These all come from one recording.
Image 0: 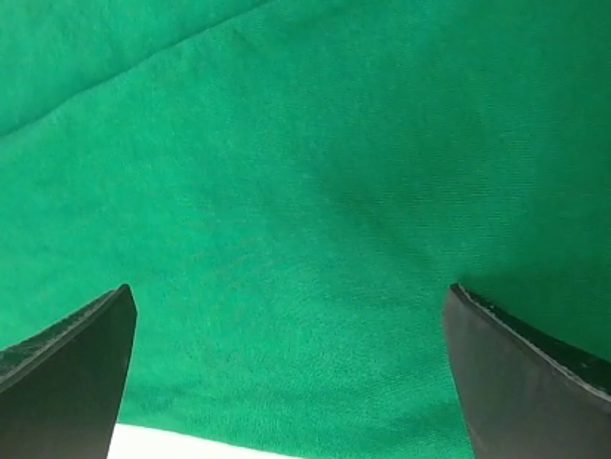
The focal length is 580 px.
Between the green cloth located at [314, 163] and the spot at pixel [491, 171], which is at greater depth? the green cloth located at [314, 163]
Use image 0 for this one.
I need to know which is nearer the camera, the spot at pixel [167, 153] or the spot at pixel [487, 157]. the spot at pixel [487, 157]
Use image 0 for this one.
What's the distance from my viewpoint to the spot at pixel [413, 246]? ~0.150 meters
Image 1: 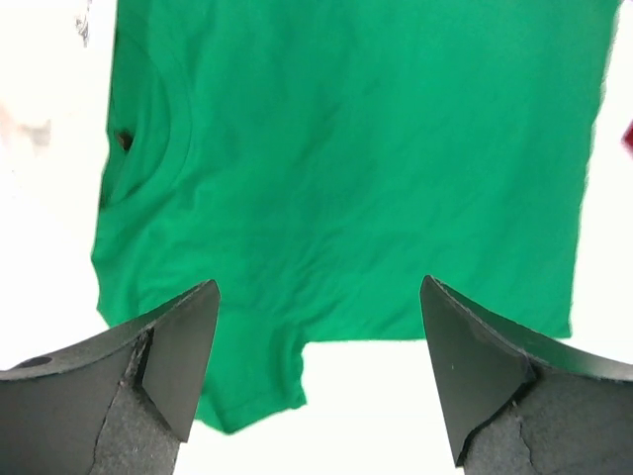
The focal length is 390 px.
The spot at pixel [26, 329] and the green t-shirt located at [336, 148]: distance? ~0.329 meters
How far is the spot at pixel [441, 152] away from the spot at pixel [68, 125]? ~0.346 meters
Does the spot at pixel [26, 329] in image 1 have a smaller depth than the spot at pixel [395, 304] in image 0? no
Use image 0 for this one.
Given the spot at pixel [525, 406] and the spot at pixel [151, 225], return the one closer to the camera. the spot at pixel [525, 406]
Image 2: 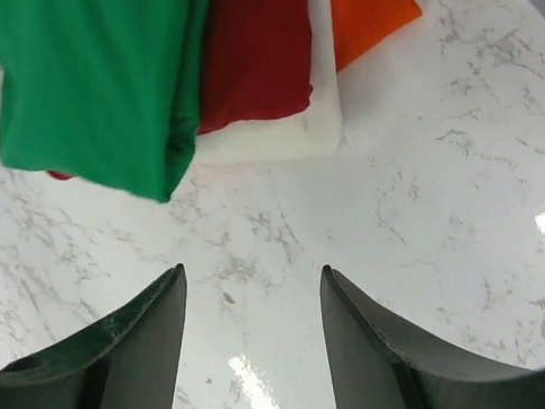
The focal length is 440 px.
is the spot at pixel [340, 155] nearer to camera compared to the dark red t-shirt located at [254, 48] no
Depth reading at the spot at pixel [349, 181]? ~0.301 meters
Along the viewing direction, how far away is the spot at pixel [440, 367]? ~0.070 meters
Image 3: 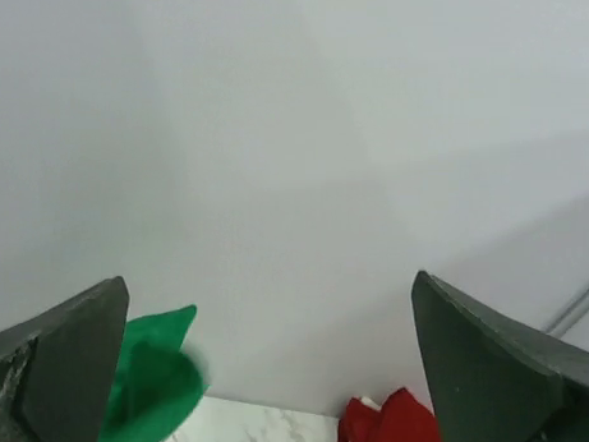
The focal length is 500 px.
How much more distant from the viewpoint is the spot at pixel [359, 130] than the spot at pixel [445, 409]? ~0.537 meters
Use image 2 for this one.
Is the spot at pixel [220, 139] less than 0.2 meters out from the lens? no
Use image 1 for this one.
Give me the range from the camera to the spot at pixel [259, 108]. ~0.350 meters
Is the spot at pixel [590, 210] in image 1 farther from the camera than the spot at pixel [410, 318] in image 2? yes
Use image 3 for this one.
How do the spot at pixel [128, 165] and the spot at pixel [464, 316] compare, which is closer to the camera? the spot at pixel [464, 316]
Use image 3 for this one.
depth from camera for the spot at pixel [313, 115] ~0.632 meters
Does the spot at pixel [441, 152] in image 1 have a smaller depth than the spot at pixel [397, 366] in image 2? no
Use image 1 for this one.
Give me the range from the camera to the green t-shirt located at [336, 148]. ~0.383 meters
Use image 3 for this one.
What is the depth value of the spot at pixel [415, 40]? ~0.606 meters
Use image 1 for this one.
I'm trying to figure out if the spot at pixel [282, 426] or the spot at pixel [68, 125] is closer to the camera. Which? the spot at pixel [68, 125]
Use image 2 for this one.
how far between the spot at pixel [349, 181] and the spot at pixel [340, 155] ~0.019 meters
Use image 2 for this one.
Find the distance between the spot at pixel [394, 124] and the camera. ~0.284 meters
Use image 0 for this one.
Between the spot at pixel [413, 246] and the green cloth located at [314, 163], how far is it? ~0.035 meters
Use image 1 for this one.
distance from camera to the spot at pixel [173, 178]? ~0.338 meters
